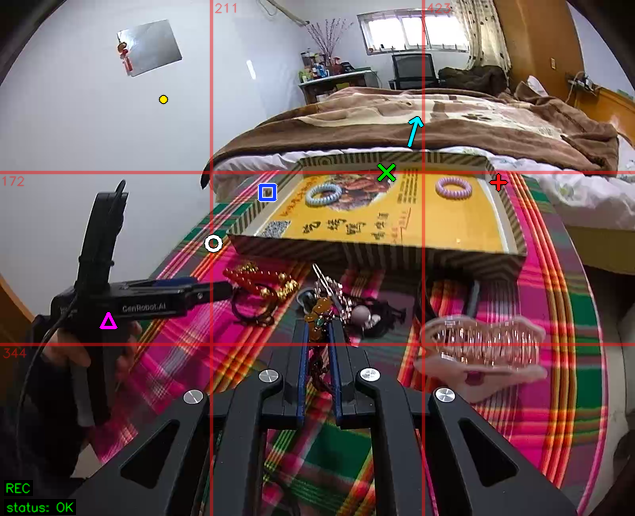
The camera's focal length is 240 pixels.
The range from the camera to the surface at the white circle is 0.353 metres.
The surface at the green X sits 0.366 metres from the camera.
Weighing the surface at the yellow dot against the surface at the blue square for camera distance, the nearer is the surface at the blue square.
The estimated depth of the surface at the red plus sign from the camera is 0.231 metres.
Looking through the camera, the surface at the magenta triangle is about 0.124 metres away.
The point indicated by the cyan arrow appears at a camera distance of 0.740 metres.
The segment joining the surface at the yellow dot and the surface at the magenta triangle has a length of 1.557 metres.
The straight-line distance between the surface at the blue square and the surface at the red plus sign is 0.327 metres.
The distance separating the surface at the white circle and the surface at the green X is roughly 0.296 metres.
